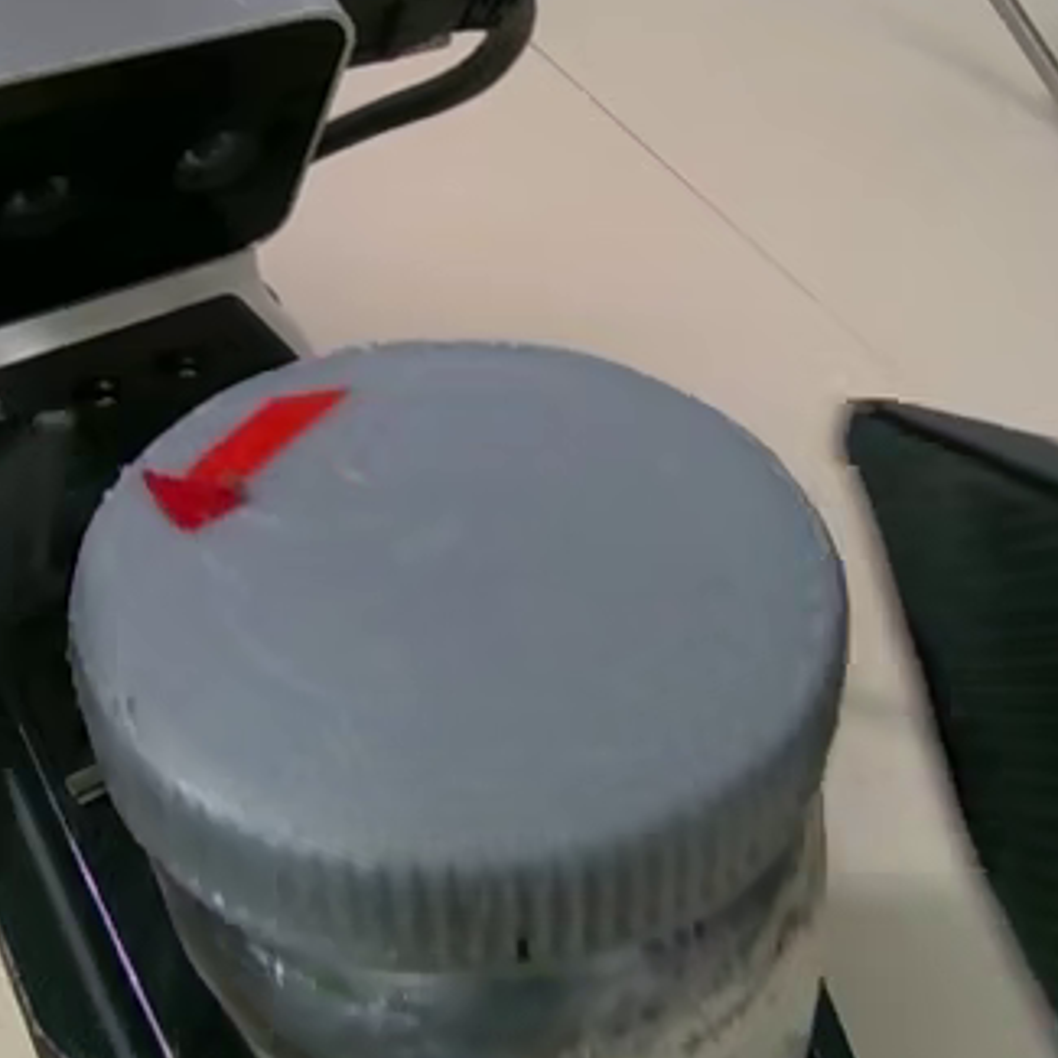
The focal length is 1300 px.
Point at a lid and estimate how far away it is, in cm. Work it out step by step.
Pixel: (460, 610)
Opposite edges: (76, 657), (841, 657)
Size in pixels = 841 - 76 = 765 px
Actual size: about 4.3 cm
Depth = focal length * actual size / size in pixels = 1300 * 4.3 / 765 = 7.3 cm
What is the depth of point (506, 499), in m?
0.080
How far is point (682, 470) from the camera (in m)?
0.081
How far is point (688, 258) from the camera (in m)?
0.454
